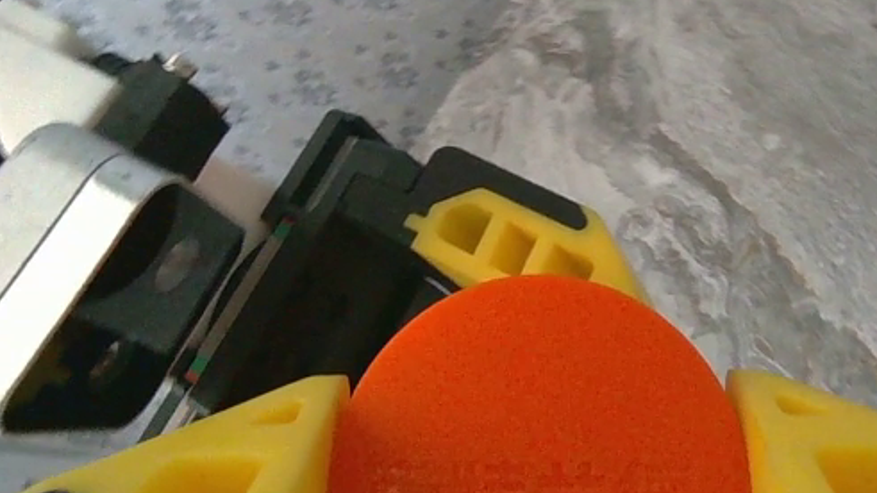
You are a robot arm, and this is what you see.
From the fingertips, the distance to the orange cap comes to 0.02 meters.
